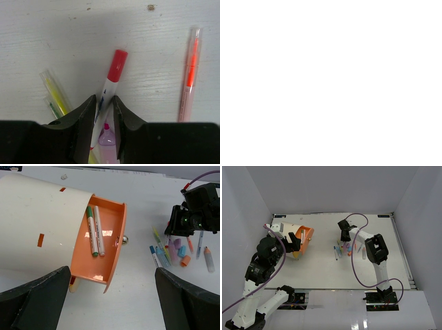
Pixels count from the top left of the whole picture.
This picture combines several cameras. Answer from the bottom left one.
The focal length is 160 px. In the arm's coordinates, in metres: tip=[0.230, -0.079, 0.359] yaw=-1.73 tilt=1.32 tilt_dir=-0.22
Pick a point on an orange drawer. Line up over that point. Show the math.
Orange drawer: pixel (99, 255)
Spot straight below the gripper: (87, 305)
Error right in the picture ≈ 0.005 m
Error up in the picture ≈ 0.084 m
Picture right, in the arm's axes = (cos(yaw), sin(yaw)) = (cos(-1.73), sin(-1.73)) = (-0.159, -0.987)
Picture up, in the arm's axes = (-sin(yaw), cos(yaw)) = (0.987, -0.159)
Move = error right × picture right + error up × picture up = 0.005 × (-0.159, -0.987) + 0.084 × (0.987, -0.159) = (0.082, -0.018) m
Target = tip + move = (0.230, -0.079) + (0.082, -0.018) = (0.312, -0.097) m
Distance to move = √(0.082² + (-0.018)²) = 0.084 m
Lined up already (within 0.02 m)? 0.084 ≥ 0.02, so no
